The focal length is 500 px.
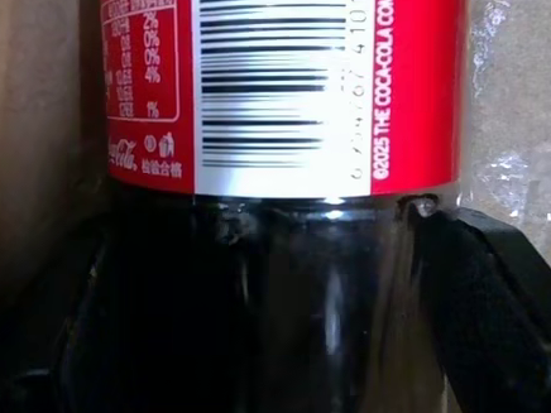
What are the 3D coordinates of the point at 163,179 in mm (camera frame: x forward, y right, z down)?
(70, -16, -4)

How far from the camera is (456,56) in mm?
74

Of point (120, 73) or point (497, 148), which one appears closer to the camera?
point (120, 73)

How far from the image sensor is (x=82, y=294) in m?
0.07

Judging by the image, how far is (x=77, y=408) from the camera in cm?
6.5

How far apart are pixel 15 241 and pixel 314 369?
0.183 feet

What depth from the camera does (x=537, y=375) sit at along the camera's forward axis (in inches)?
2.60

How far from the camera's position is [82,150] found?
93 millimetres

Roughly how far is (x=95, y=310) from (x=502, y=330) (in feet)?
0.18

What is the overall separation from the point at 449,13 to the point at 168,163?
1.77 inches

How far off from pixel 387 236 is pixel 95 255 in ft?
0.14

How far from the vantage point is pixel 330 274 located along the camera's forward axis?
71mm

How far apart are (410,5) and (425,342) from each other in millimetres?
53

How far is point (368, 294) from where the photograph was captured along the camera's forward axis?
7.5 centimetres

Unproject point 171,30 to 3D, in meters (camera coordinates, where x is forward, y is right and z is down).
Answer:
(0.065, -0.014, -0.024)

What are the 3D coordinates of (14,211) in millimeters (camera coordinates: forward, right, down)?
(84, -46, 1)

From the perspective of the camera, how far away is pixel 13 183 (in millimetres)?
83

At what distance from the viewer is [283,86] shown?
0.07 meters

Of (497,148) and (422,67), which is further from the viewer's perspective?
(497,148)

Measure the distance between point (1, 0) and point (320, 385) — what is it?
0.08 metres
